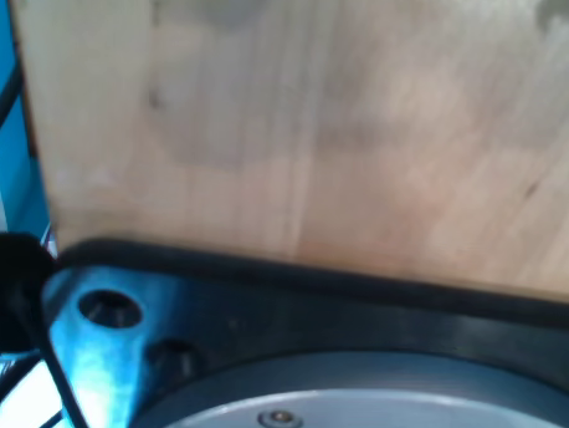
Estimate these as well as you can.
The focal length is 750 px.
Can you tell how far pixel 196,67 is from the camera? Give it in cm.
The camera is 10.8cm from pixel 196,67.

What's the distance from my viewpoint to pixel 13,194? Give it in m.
That's 1.173m.

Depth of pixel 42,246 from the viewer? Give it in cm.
It's roughly 15.6cm from the lens.

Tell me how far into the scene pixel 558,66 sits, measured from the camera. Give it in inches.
About 4.0in from the camera.

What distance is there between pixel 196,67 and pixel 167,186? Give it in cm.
2.4cm or so.

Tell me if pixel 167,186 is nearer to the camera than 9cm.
Nope

